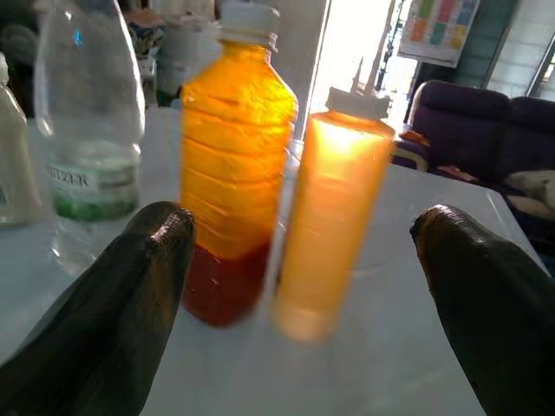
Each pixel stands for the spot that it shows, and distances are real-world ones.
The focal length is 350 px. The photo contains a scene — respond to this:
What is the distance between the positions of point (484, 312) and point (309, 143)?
15.1 centimetres

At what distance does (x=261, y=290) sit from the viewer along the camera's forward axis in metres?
0.261

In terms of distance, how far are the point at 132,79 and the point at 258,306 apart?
17.8 centimetres

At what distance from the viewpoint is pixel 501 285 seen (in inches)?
2.60

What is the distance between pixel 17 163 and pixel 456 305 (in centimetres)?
33.3

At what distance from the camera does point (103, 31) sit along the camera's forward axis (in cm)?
20.0

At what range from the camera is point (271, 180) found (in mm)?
215

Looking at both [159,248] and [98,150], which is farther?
[98,150]

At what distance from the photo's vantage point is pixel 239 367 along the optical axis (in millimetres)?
214

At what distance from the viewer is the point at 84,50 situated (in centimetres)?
20.1

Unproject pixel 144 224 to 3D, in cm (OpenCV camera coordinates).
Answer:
(-3.0, 0.4, 7.9)

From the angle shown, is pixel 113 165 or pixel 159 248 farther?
pixel 113 165

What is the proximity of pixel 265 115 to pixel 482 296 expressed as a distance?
0.486ft

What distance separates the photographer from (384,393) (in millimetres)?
215

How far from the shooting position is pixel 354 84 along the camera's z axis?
20.6cm

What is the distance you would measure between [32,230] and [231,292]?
0.188 metres

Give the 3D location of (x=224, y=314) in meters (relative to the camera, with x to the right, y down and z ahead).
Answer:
(-0.036, 0.075, 0.238)

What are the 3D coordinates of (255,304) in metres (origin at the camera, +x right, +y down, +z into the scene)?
(-0.017, 0.074, 0.260)

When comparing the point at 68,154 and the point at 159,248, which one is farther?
the point at 68,154

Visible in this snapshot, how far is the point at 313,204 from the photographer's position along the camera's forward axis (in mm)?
214

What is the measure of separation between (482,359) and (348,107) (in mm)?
151
